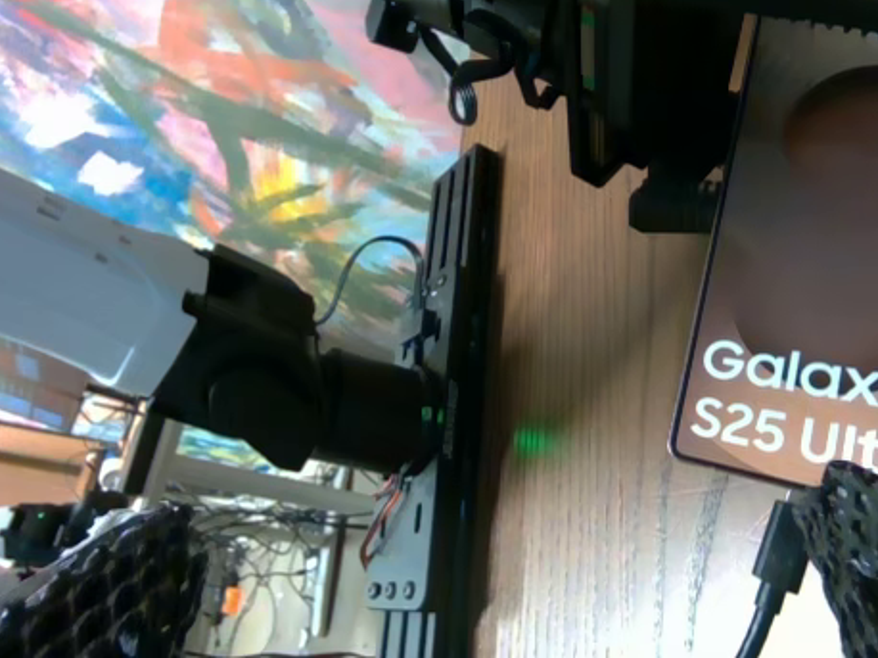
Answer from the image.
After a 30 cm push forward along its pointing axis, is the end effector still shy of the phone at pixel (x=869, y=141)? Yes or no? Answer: No
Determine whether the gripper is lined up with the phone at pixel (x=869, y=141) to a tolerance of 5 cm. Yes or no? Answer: No
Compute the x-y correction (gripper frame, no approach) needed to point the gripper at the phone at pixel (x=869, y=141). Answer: Right 11.7 cm, up 4.0 cm
